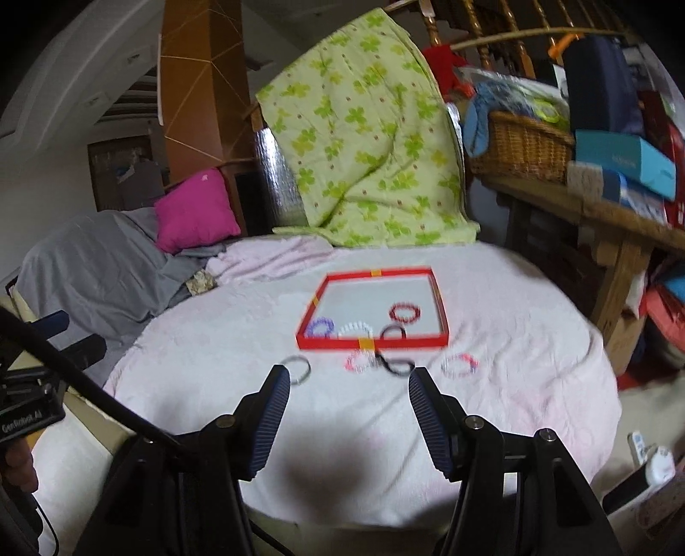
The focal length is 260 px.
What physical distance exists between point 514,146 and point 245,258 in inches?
39.02

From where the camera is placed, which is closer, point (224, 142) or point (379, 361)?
point (379, 361)

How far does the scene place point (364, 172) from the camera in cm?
104.7

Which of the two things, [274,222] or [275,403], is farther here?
[274,222]

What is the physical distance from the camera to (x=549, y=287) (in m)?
0.528

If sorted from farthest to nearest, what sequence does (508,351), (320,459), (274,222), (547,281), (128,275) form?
(274,222) → (128,275) → (547,281) → (508,351) → (320,459)

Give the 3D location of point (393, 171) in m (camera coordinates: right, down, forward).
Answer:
(0.202, -0.572, 1.040)

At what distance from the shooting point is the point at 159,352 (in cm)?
52.8

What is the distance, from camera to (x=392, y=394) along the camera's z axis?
1.157 feet

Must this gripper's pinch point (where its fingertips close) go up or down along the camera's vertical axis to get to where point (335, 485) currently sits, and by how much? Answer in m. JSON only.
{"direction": "down", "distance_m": 0.181}

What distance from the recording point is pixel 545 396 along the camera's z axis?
28.5 cm

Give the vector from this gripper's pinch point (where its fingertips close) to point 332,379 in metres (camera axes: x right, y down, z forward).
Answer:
(-0.024, 0.085, 0.268)

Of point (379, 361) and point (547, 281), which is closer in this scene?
point (379, 361)

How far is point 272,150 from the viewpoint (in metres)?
1.143

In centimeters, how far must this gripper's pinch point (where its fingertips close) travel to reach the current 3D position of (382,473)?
21.5

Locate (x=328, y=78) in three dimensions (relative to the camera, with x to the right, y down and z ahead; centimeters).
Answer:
(-8.6, -104.0, 89.3)

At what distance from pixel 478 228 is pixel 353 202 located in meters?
0.538

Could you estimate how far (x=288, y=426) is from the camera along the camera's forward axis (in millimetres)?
332

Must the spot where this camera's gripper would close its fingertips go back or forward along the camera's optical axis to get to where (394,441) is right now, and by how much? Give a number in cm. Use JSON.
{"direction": "forward", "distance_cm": 16.4}

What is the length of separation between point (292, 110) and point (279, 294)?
0.939 meters

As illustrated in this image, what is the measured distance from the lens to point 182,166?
1.014 meters

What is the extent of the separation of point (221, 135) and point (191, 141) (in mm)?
181

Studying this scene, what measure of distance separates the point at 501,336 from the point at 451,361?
0.402 ft

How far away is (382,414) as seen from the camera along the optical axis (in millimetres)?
328

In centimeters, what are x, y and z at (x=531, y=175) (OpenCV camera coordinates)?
(58.1, -39.9, 60.4)

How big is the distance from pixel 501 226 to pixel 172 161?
67.91 inches

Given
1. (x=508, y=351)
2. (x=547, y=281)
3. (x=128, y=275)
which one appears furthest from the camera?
(x=128, y=275)
